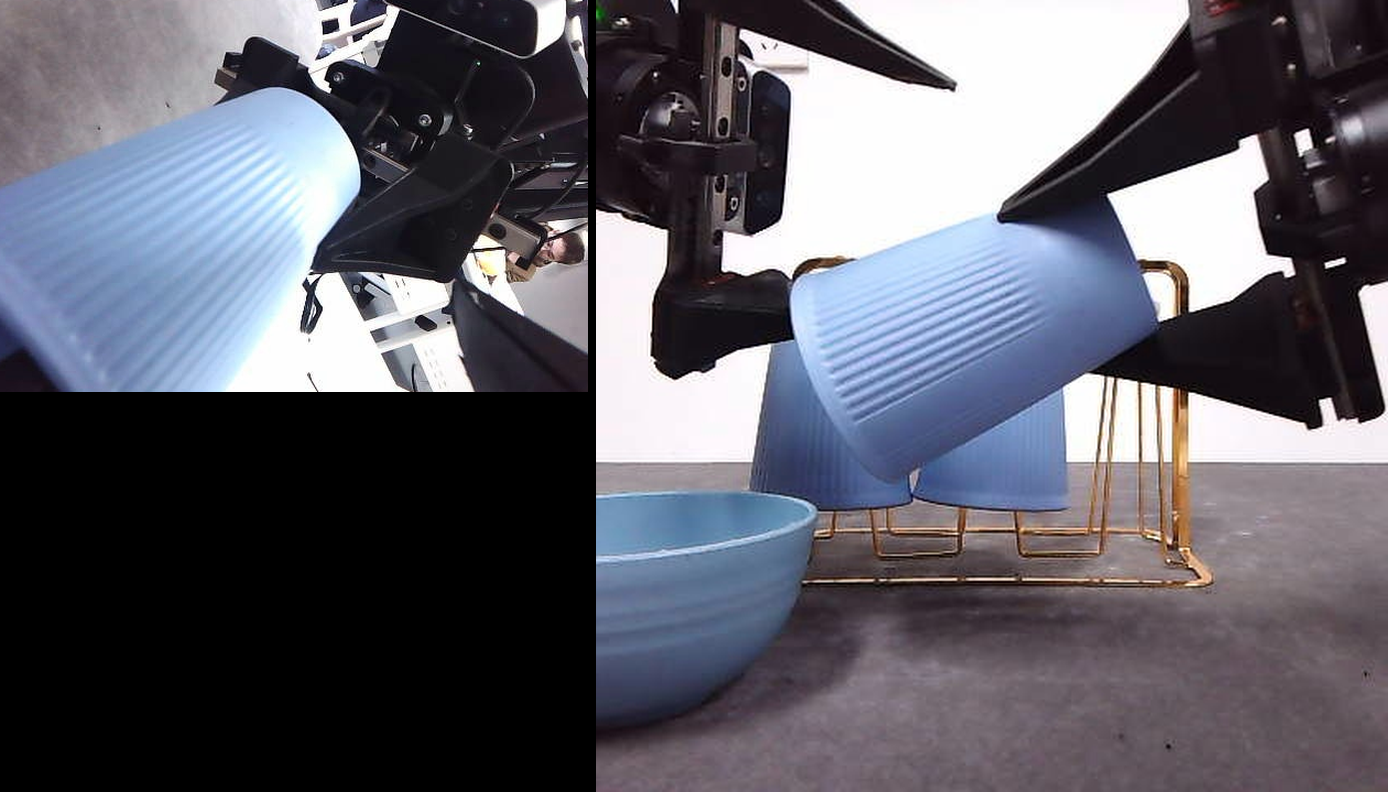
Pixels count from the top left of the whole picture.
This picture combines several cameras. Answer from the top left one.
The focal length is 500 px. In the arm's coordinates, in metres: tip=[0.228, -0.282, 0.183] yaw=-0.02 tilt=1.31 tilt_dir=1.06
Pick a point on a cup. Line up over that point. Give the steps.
Cup: pixel (157, 256)
Going straight down, the gripper lands at: (296, 298)
Gap right in the image ≈ -0.045 m
Gap up in the image ≈ -0.010 m (measured in the arm's xy plane; from this camera angle, the point appears above the landing spot)
Image right, in the arm's axes = (cos(yaw), sin(yaw)) = (cos(-0.02), sin(-0.02)) = (1.000, -0.020)
Image up, in the arm's axes = (-sin(yaw), cos(yaw)) = (0.020, 1.000)
Move = gap right × image right + gap up × image up = -0.045 × (1.000, -0.020) + (-0.010) × (0.020, 1.000) = (-0.045, -0.009) m
New position = tip + move = (0.228, -0.282) + (-0.045, -0.009) = (0.183, -0.291) m
Distance to move = √((-0.045)² + (-0.009)²) = 0.046 m
Lined up before moving (within 0.02 m)? 0.046 ≥ 0.02, so no
